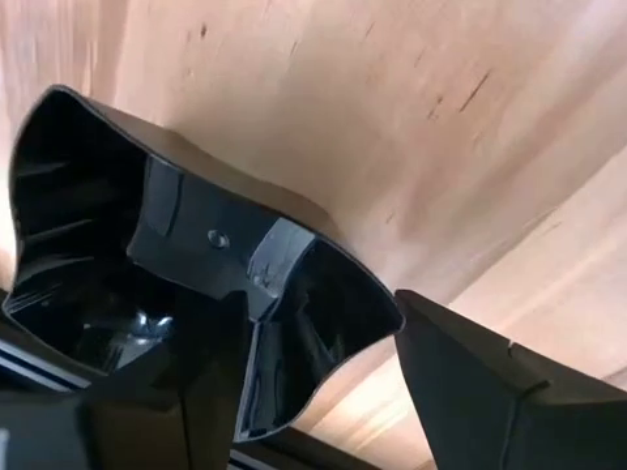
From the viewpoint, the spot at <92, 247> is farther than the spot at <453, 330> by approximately 1.8 inches.
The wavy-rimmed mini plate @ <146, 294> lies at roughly 5.5 inches from the camera.
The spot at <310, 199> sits 4.6 inches from the camera.
